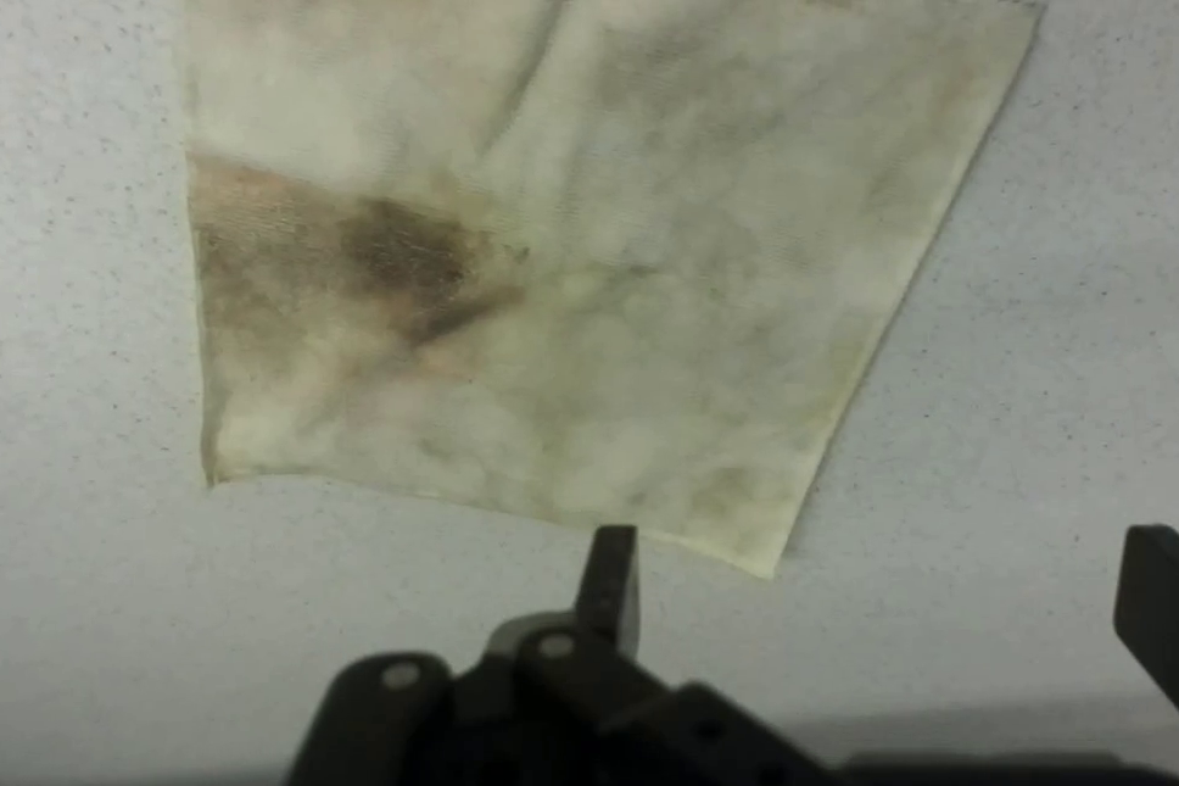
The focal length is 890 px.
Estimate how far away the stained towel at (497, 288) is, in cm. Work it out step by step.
True span ≈ 30.1 cm
Opposite edges: (197, 288), (906, 288)
Span in pixels = 906 − 197 = 709 px
Distance from the camera = focal length × true span / span in pixels = 890 × 30.1 / 709 = 37.8 cm
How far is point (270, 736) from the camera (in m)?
0.576
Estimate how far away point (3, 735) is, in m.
0.560
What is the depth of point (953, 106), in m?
0.340
